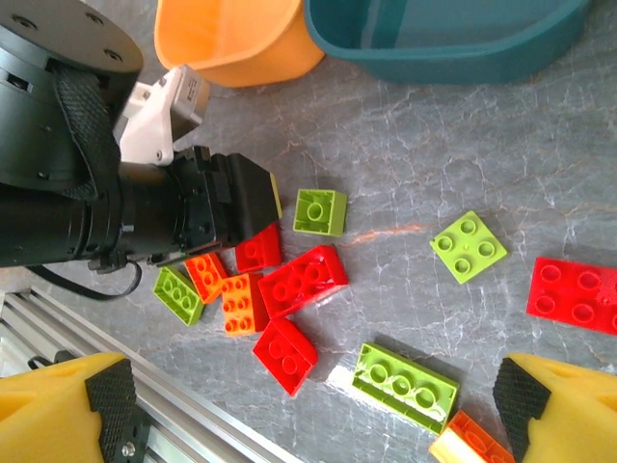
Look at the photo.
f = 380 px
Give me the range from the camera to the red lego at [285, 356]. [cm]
Somewhere near 27.5 cm.
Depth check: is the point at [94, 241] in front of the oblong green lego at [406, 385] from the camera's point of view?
Yes
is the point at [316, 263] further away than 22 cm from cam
Yes
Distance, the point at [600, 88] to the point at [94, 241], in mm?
Straight line: 281 mm.
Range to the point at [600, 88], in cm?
Estimated at 20.6 cm.
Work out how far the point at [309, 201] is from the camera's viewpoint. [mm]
Looks like 284 mm.
